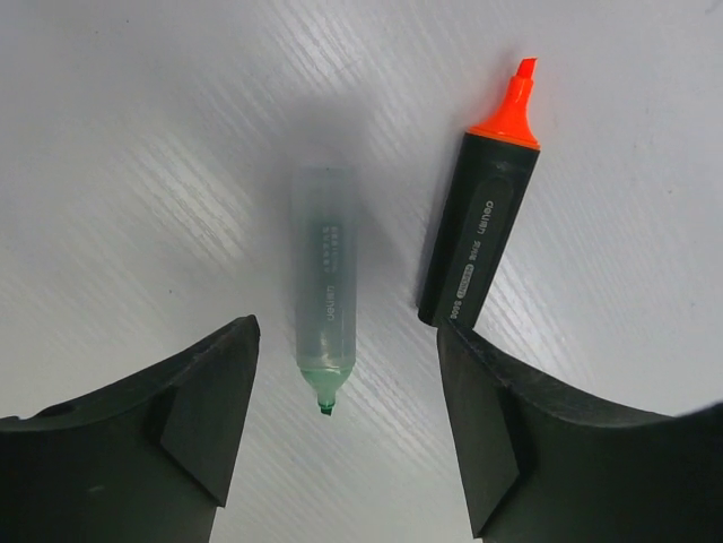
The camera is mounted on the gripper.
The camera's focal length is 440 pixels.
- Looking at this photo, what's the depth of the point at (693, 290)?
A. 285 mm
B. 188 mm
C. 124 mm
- B. 188 mm
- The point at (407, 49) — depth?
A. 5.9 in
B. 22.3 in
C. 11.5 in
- A. 5.9 in
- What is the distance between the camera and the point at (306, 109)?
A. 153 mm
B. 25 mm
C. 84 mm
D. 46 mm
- A. 153 mm
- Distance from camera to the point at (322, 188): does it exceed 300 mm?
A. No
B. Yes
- A. No
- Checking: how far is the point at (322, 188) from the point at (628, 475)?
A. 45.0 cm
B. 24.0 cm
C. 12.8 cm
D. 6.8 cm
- C. 12.8 cm
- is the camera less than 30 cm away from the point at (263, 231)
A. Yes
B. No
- A. Yes
